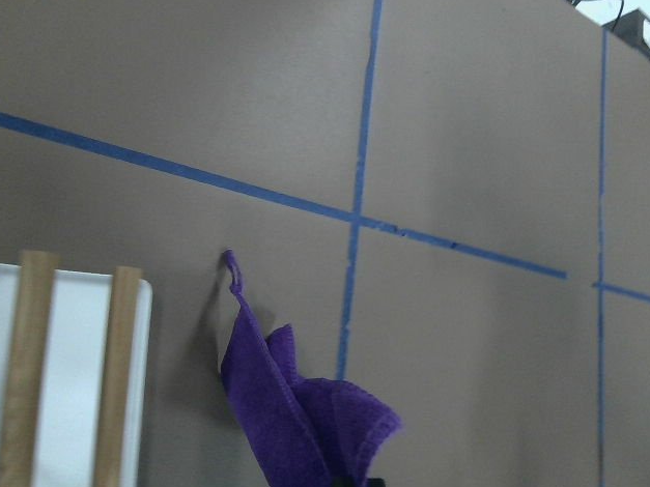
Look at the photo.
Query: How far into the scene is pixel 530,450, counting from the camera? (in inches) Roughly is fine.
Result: 22
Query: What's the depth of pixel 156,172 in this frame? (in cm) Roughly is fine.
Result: 38
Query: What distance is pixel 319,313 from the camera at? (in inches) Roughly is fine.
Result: 17
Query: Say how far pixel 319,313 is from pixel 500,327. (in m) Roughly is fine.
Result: 0.24
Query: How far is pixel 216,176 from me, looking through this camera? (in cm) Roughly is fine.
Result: 40
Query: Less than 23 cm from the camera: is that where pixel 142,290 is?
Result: no
